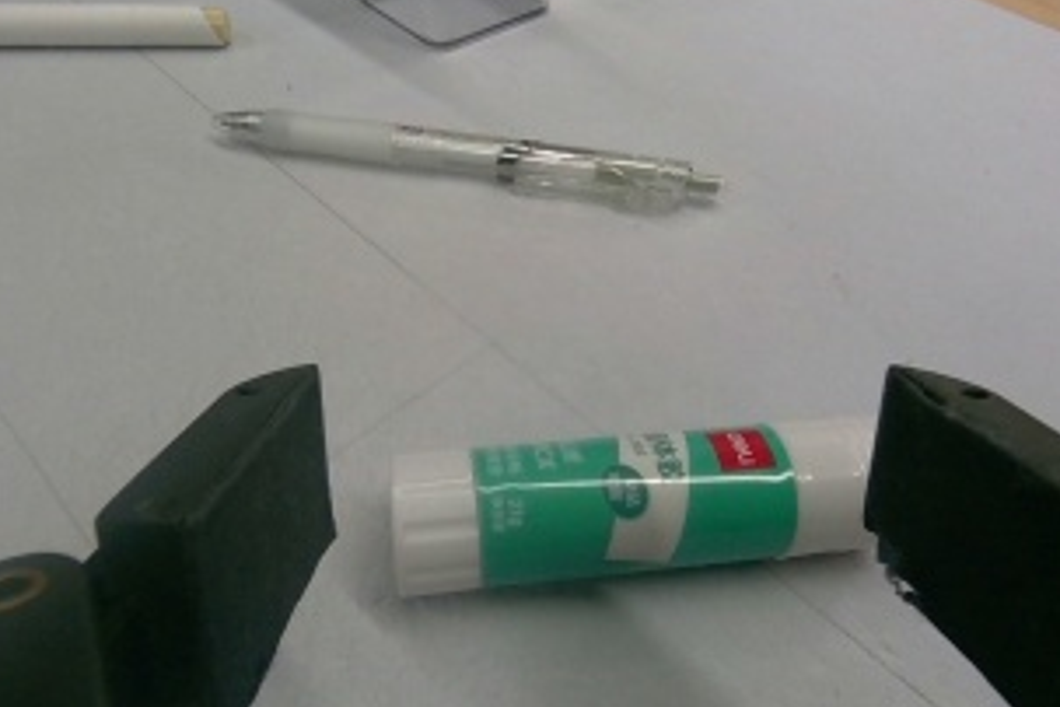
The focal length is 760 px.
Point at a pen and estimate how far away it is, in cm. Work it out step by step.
Position in the image: (641, 183)
Edge pixels: (214, 124), (717, 193)
Apparent size = √((717 - 214)² + (193 - 124)²) = 508 px
Actual size ≈ 15.1 cm
Depth = focal length × actual size / apparent size = 760 × 15.1 / 508 = 22.6 cm
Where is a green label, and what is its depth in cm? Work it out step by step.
Position in the image: (652, 502)
Edge pixels: (482, 518), (795, 488)
Apparent size = √((795 - 482)² + (518 - 488)²) = 314 px
Actual size ≈ 5.7 cm
Depth = focal length × actual size / apparent size = 760 × 5.7 / 314 = 13.8 cm
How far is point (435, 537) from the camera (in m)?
0.127
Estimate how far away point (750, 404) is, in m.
0.179
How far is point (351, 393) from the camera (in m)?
0.171
